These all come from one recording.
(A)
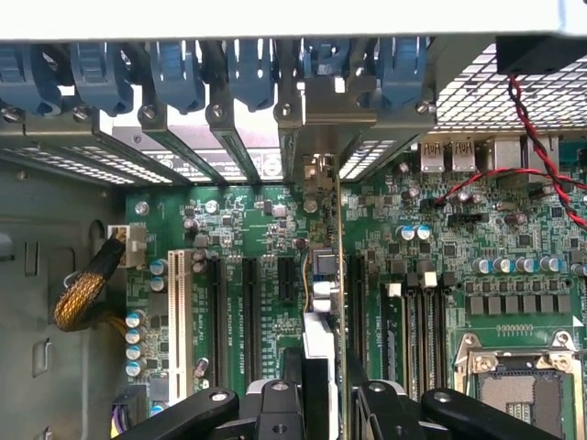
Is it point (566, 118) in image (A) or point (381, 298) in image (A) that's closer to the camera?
point (566, 118) in image (A)
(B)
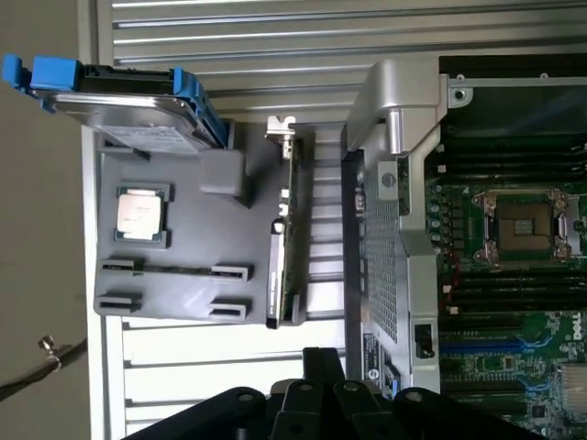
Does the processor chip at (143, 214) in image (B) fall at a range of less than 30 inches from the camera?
yes
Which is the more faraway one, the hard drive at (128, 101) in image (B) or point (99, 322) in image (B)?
point (99, 322) in image (B)
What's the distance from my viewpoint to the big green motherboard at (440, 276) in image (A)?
8.4 inches
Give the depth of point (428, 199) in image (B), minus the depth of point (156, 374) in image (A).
5.9 inches
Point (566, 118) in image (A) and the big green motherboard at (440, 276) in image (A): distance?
4.0 inches
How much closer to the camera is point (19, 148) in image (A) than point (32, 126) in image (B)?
45.6 inches
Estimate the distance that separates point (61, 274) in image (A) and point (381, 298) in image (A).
6.6 inches
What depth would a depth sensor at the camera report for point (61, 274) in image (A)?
6.6 inches
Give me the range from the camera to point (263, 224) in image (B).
14.7 inches
